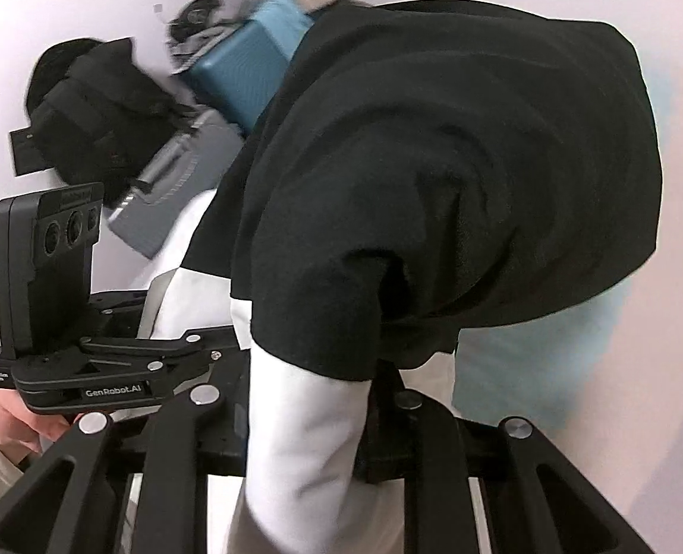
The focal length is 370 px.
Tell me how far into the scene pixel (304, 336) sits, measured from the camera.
That's 7.1 cm.
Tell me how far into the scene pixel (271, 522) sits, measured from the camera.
That's 7.2 cm.
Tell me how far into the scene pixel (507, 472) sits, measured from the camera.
That's 6.6 cm.
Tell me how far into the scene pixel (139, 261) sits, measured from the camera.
That's 111.7 cm.
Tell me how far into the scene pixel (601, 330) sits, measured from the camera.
That's 34.4 cm.
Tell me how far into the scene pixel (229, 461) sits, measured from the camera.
That's 7.1 cm.
